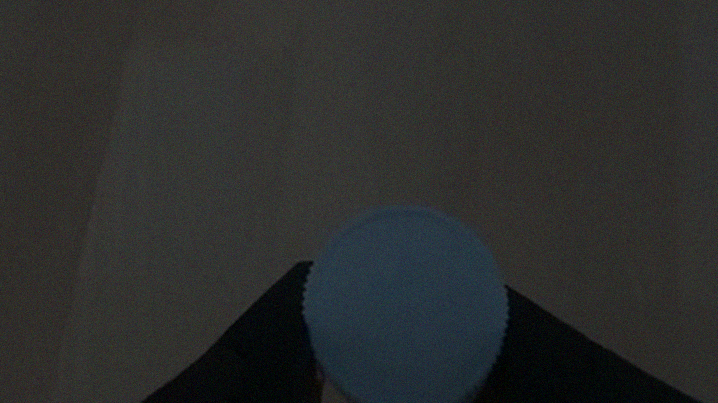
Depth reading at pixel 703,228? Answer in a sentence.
The depth is 14.7 cm.
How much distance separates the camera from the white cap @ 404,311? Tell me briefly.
Close to 8.3 cm.
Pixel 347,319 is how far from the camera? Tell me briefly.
About 8.3 cm from the camera.
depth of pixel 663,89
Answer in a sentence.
It's roughly 15.6 cm from the lens.
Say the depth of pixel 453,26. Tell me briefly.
Maybe 16.5 cm.
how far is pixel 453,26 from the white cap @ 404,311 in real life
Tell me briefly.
Around 10.3 cm.
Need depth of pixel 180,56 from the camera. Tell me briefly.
Somewhere near 17.1 cm.
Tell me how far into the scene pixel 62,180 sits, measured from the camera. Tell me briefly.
16.6 cm, roughly.
